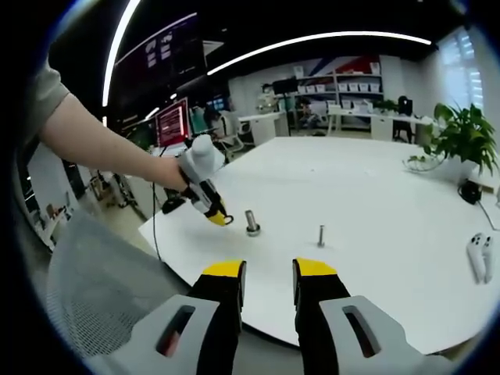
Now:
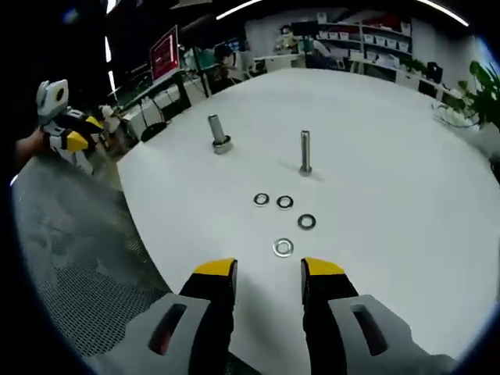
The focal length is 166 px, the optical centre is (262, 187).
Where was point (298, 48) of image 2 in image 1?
[279, 106]
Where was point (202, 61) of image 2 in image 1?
[196, 125]
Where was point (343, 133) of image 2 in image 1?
[338, 212]
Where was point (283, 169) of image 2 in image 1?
[306, 246]
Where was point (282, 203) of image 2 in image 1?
hidden
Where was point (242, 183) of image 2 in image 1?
[283, 258]
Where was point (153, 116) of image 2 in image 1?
hidden
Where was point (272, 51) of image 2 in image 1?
[254, 109]
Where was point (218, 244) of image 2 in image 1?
[280, 296]
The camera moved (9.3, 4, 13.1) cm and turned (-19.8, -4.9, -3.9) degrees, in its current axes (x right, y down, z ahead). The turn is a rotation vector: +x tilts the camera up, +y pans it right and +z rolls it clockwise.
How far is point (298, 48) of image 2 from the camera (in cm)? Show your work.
In image 1: (279, 106)
Lens distortion: too large to triangulate
Depth by eye ~ 300.8 cm
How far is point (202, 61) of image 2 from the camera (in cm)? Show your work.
In image 1: (196, 125)
Lens distortion: too large to triangulate
Depth by eye ~ 158.4 cm
